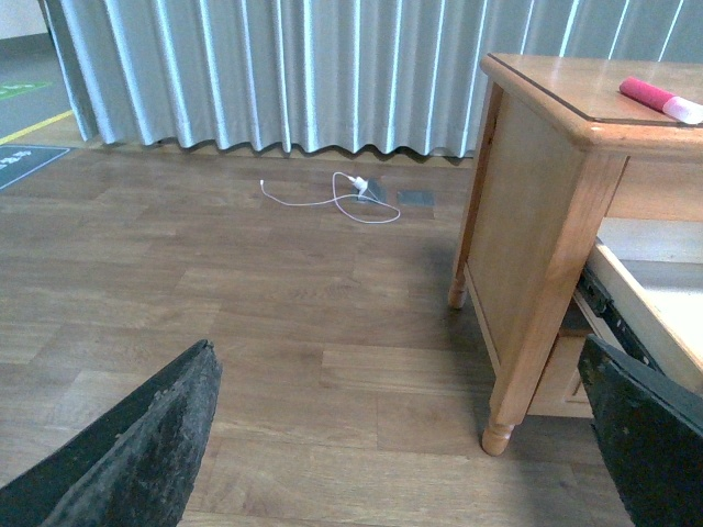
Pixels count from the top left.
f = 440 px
distance from fingertips to the marker located at (655,98): 44.6 centimetres
